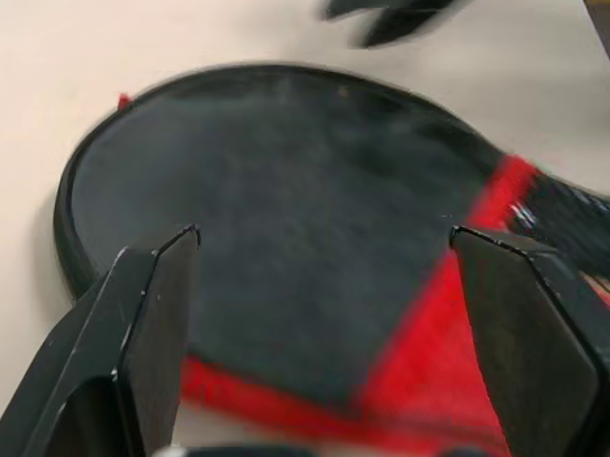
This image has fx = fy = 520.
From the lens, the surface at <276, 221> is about 8.0in away.
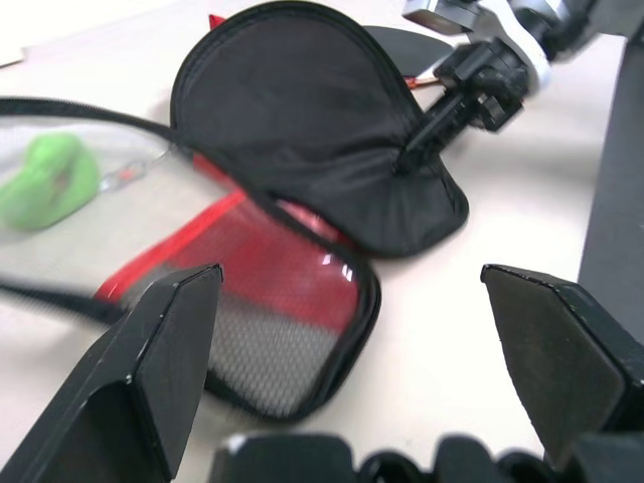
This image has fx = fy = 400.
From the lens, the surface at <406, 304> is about 8.9in away.
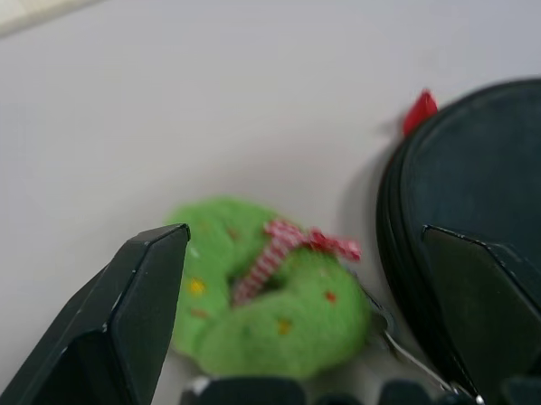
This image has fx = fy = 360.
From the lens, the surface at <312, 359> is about 4.4in away.
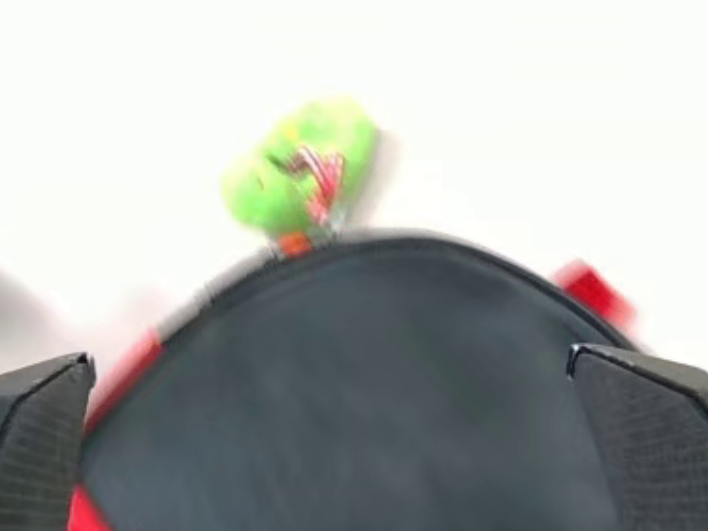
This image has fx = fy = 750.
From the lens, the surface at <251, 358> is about 9.3in away.
